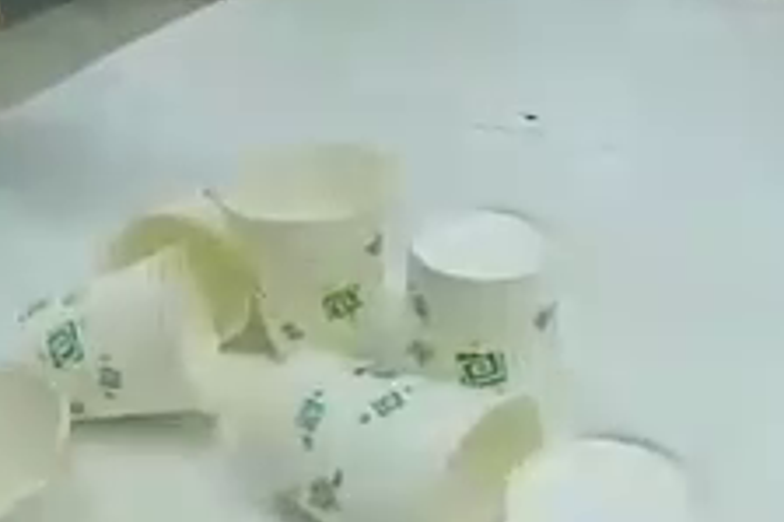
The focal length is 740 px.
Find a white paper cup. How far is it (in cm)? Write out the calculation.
Location: (190, 225)
Endpoints: (139, 221), (255, 293)
Apparent size = sqrt((255 - 139)^2 + (293 - 221)^2) = 137 px
True size ≈ 6.4 cm
Distance = focal length * true size / apparent size = 740 * 6.4 / 137 = 34.6 cm
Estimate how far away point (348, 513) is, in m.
0.225
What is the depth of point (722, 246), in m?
0.378
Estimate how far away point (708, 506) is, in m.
0.243
